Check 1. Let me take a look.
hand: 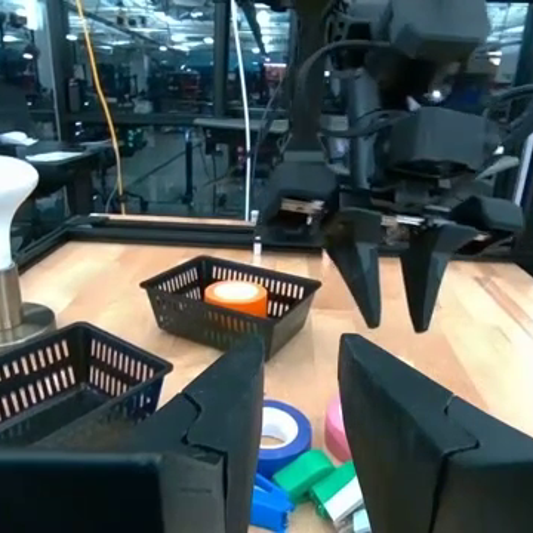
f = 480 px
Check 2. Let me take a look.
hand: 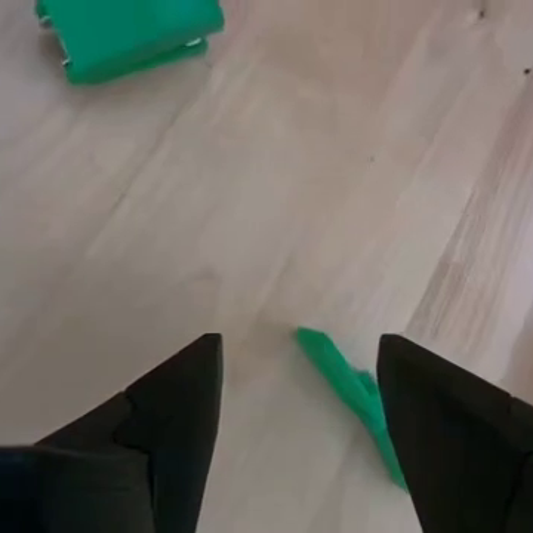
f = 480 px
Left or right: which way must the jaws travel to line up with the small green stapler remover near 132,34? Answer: Left.
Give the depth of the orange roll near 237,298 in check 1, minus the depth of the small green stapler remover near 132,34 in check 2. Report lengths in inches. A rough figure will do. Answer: 15 inches.
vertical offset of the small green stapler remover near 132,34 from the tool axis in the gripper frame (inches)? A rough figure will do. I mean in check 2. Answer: Up: 3 inches.
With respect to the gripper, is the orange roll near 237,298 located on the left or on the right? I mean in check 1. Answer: Left.
